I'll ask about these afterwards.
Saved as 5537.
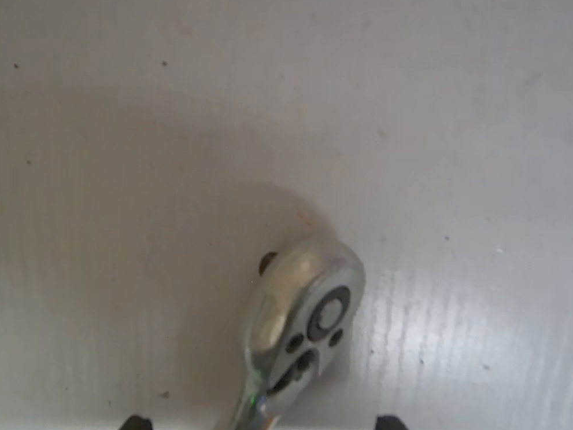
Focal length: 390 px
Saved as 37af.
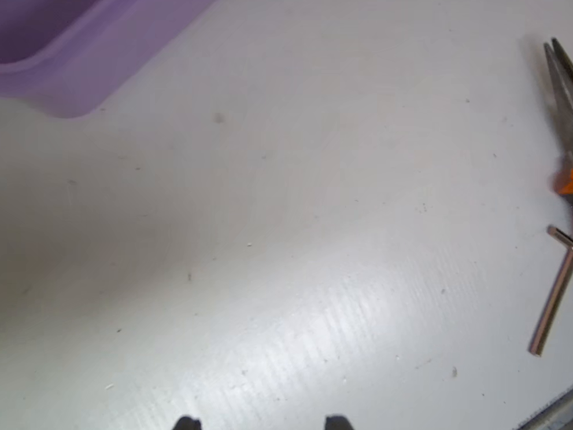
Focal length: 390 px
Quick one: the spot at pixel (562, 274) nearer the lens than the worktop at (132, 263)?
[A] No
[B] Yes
A
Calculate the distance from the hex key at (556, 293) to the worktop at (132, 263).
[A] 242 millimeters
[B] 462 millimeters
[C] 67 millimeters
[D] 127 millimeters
A
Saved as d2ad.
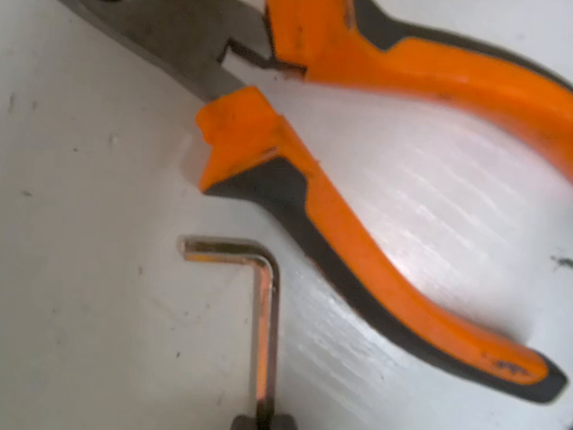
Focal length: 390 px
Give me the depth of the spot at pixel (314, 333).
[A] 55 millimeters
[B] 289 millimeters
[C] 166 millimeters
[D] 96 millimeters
D
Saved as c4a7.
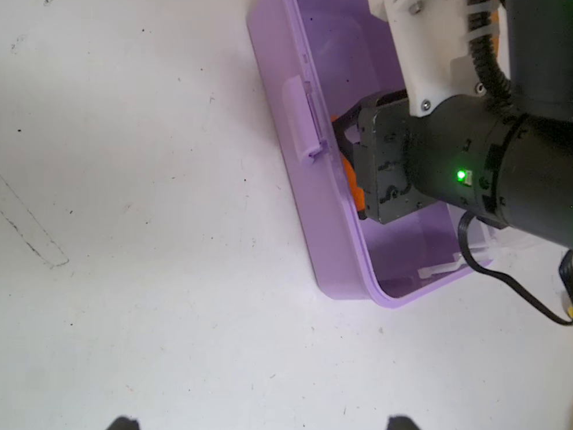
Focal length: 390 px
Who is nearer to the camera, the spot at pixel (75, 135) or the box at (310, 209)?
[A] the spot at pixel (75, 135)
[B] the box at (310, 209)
A
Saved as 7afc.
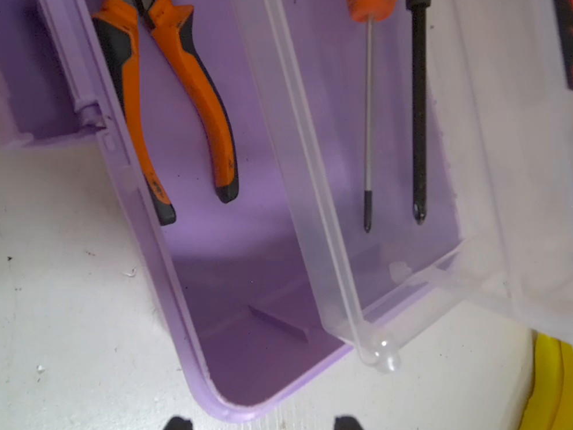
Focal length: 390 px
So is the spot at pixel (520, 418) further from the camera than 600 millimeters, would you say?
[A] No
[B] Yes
A
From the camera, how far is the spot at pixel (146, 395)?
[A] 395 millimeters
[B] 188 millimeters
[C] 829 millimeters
B
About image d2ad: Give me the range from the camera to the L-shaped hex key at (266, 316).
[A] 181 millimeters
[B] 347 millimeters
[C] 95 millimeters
C
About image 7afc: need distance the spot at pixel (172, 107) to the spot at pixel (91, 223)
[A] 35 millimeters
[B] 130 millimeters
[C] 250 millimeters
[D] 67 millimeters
D
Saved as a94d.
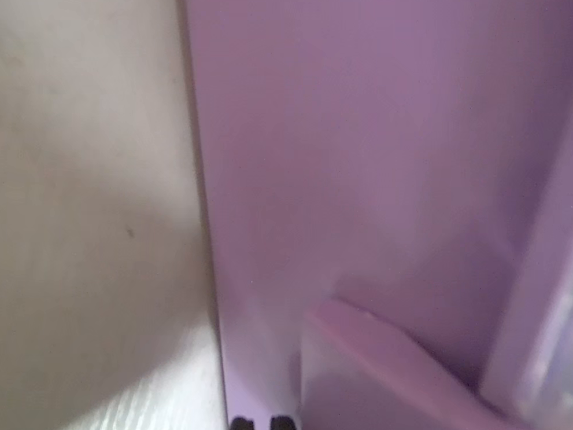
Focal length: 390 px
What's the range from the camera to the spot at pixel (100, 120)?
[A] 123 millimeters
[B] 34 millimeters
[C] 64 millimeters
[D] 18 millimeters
C
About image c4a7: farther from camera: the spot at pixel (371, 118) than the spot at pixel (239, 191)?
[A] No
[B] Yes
A
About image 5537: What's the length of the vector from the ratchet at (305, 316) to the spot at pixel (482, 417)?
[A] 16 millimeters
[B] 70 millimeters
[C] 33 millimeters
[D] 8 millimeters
B
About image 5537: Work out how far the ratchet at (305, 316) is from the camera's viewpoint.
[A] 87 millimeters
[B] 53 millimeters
A
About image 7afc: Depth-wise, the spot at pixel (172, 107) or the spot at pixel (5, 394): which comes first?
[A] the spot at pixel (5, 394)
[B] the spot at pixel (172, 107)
A
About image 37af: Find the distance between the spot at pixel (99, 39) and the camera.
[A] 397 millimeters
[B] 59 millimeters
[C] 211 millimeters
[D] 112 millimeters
D
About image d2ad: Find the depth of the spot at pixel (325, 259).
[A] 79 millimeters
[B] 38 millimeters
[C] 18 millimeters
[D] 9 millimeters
A
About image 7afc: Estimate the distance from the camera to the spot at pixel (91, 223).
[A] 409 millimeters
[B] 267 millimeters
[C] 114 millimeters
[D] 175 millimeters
D
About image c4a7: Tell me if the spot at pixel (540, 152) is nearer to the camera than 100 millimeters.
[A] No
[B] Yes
A
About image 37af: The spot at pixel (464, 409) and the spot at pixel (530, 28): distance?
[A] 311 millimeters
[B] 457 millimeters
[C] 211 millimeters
C
